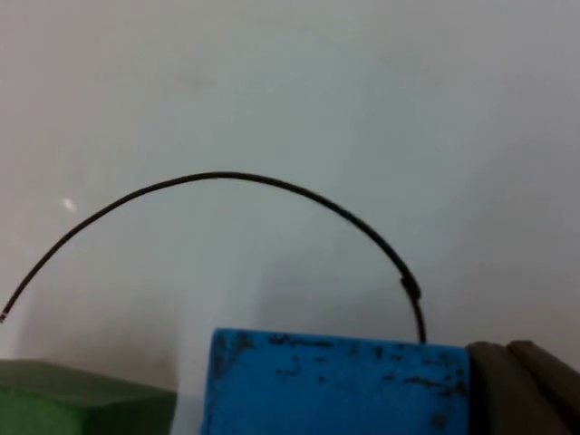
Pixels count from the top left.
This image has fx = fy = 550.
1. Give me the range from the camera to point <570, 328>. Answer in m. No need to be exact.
~0.15 metres
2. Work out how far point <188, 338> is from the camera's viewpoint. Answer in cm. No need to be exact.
~17 centimetres
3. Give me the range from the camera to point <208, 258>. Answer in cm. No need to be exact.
~18 centimetres
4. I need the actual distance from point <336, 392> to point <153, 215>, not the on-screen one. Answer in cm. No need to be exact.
~11 centimetres
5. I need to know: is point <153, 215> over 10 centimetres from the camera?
Yes
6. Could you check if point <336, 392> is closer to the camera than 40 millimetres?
No
